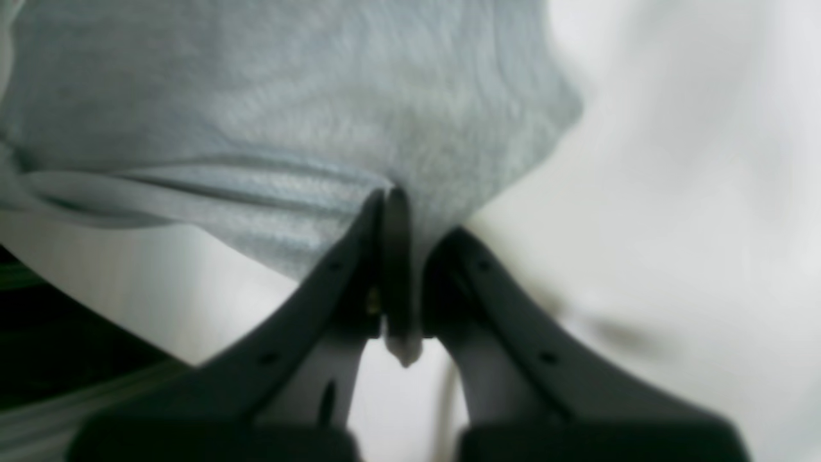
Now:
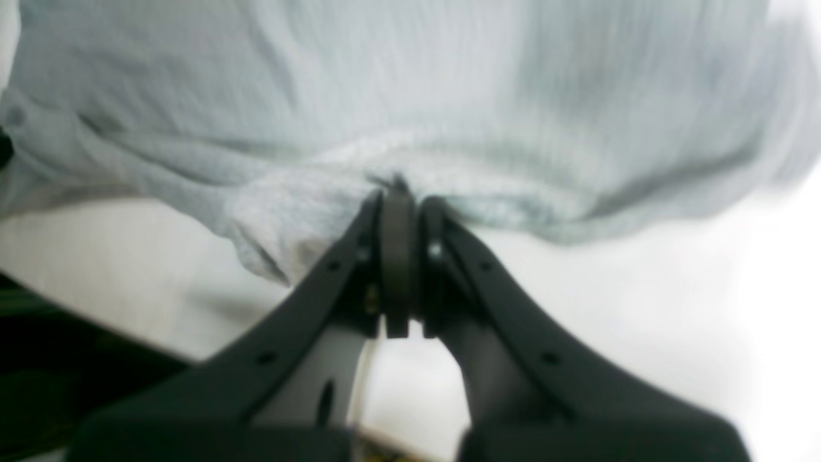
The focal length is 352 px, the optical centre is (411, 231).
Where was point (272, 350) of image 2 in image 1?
on the gripper
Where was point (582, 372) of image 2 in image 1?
on the gripper
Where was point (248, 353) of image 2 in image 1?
on the gripper
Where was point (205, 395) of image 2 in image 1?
on the gripper
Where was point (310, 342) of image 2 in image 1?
on the gripper
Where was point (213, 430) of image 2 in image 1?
on the gripper
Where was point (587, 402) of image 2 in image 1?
on the gripper
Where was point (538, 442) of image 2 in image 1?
on the gripper
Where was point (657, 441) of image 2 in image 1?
on the gripper
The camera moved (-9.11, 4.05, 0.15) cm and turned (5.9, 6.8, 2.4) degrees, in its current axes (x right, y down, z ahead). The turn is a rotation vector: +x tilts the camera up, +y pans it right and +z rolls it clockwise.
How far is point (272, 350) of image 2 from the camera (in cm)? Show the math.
Match in image 1: it moves with the camera, so can't triangulate
Depth ≈ 6.0 cm
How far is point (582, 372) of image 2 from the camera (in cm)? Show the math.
Match in image 1: it moves with the camera, so can't triangulate
Depth ≈ 5.5 cm
